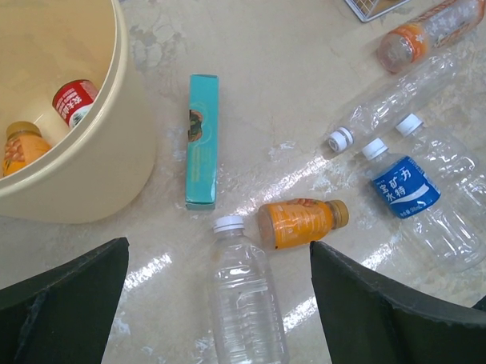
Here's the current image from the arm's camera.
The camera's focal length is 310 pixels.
Query: If the orange-labelled bottle at (298, 222) were reflected across the gripper in the camera view, which side of the gripper would it end up on, left or right?
A. left B. right
Result: A.
Query: To shove the yellow bin at (33, 46) toward the middle of the image, which side of it do you press on, right or left?
A. left B. right
Result: A.
Query: Which border of the frame, left or right, lies nearest the yellow bin at (33, 46)?
A. right B. left
Result: B.
